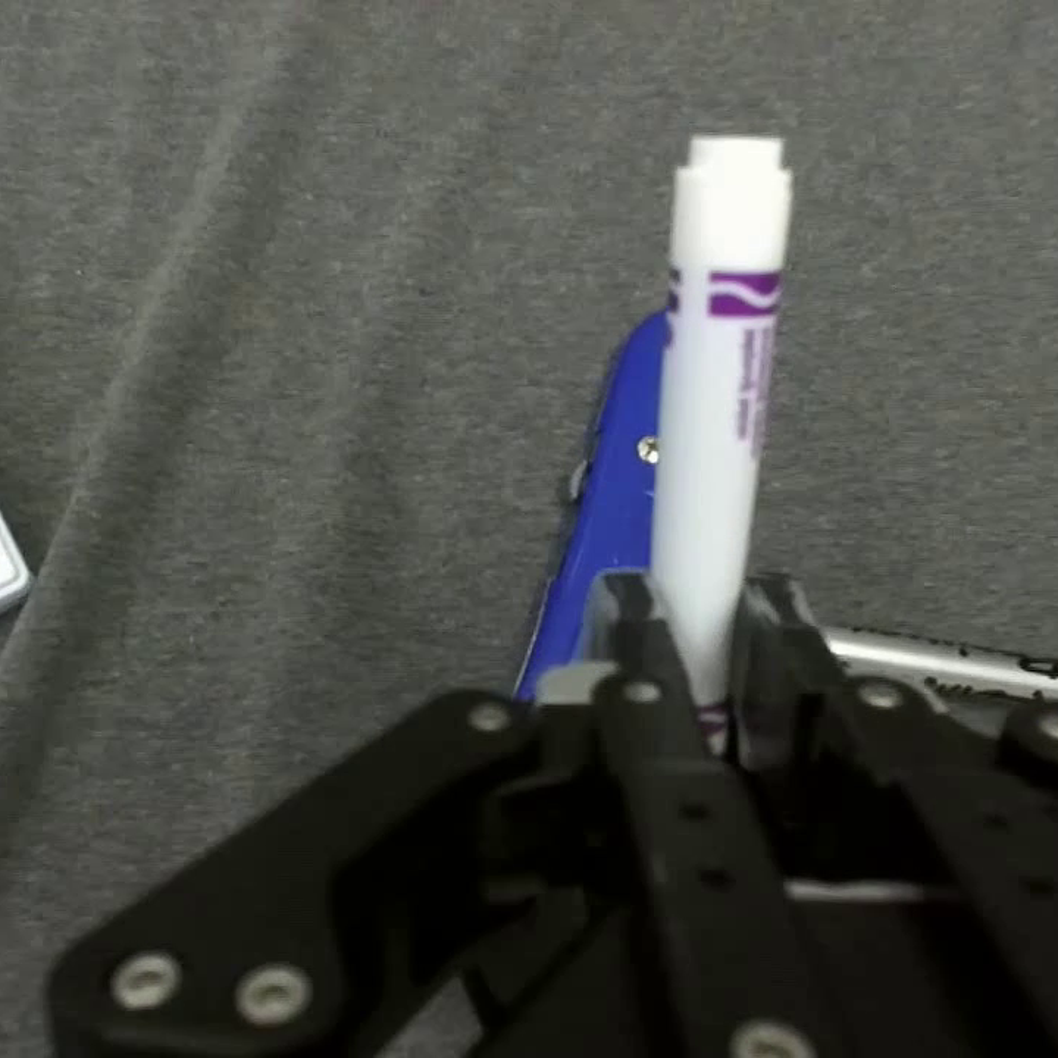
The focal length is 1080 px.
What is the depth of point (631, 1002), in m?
0.083
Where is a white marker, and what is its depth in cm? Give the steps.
Location: (731, 181)
Opposite edges: (660, 417), (764, 424)
Size in the image = sqrt((764 - 660)^2 + (424 - 417)^2) = 104 px
Physical size: about 1.5 cm
Depth = focal length * physical size / size in the image = 1080 * 1.5 / 104 = 15.6 cm
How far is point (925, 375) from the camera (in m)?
0.344
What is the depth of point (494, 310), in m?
0.335
